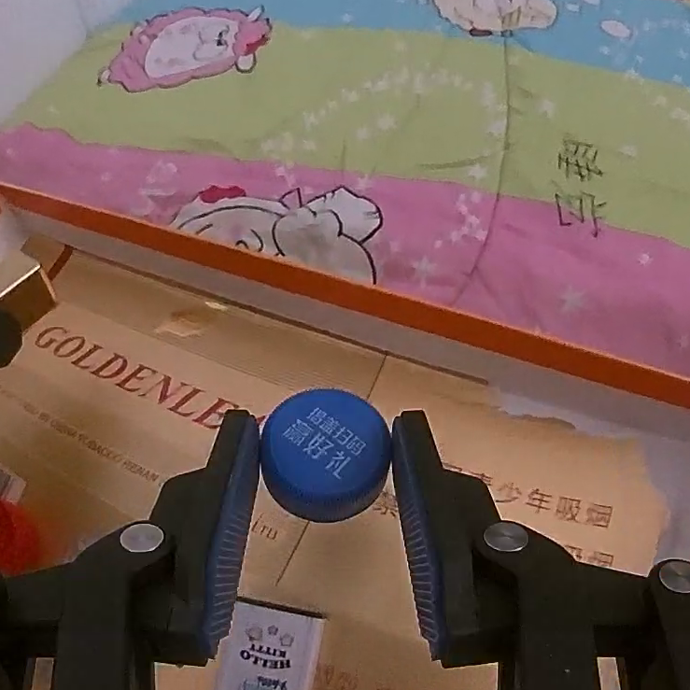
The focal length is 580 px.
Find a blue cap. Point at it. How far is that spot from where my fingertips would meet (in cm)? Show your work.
Where the fingertips would meet: pixel (334, 436), depth ≈ 12.9 cm
Blue cap: pixel (327, 445), depth ≈ 12.0 cm
Forward = object depth - fingertip depth = 12.0 - 12.9 = -0.9 cm
Right of the fingertips ≈ -0.2 cm
Down from the fingertips ≈ -0.1 cm
Distance = sqrt(forward^2 + right^2 + down^2) = sqrt((-0.9)^2 + (-0.2)^2 + (-0.1)^2) = 0.9 cm
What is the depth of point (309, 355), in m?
0.194
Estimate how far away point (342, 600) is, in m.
0.143
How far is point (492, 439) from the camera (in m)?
0.168
